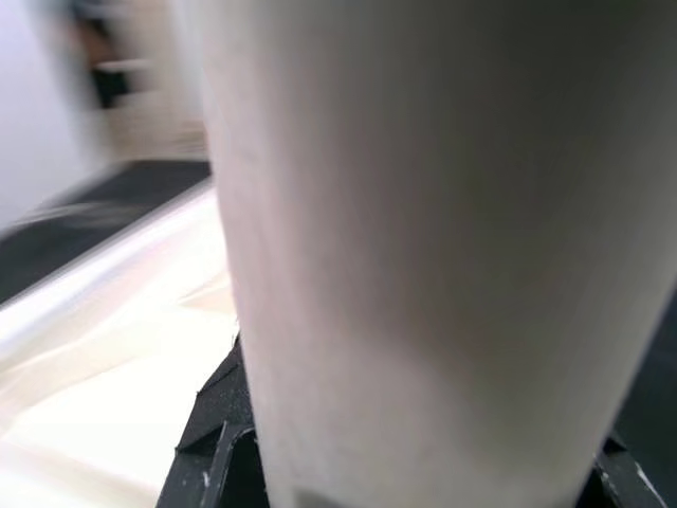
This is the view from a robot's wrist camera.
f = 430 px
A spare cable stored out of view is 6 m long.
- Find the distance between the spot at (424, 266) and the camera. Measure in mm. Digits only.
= 47
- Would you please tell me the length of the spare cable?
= The spare cable is 6 m long.
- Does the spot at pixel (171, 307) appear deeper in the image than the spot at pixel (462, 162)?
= Yes
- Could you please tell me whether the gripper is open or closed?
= The gripper looks open, with its black fingers spread apart.
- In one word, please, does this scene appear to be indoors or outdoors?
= Indoors
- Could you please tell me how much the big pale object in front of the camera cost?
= Sorry, I can't tell its price.
